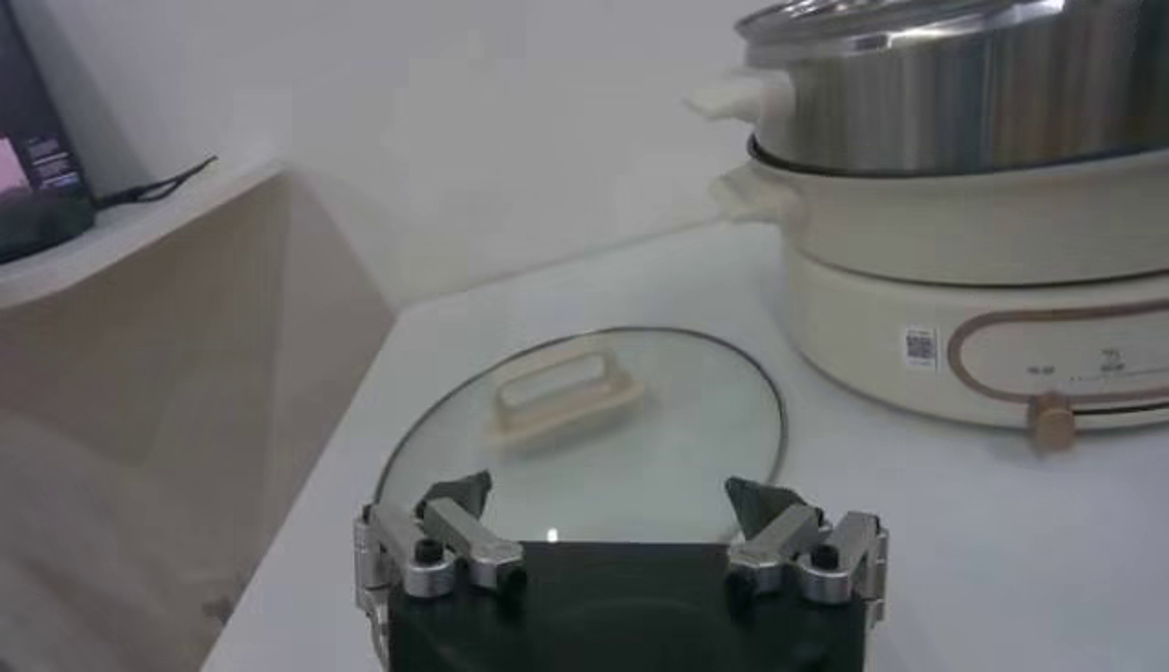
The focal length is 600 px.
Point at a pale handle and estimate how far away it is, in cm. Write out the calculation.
Pixel: (578, 402)
Opposite edges: (494, 411), (619, 366)
Size in the image = √((619 − 494)² + (411 − 366)²) = 133 px
Actual size ≈ 8.9 cm
Depth = focal length × actual size ÷ size in the image = 600 × 8.9 ÷ 133 = 40.2 cm
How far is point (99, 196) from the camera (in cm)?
67.8
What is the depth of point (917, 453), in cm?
32.8
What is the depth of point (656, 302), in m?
0.565
